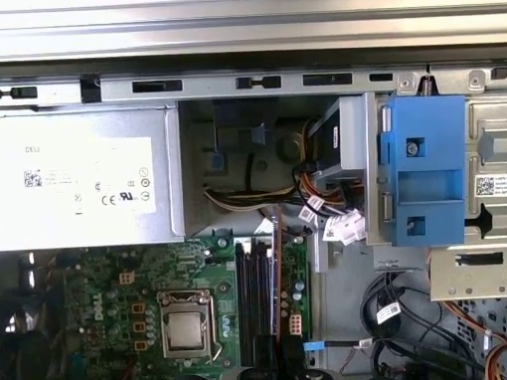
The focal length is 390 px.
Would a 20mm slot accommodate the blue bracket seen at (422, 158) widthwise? no
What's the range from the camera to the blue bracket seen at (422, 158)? It's 214mm away.
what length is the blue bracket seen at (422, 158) Probably 81mm.
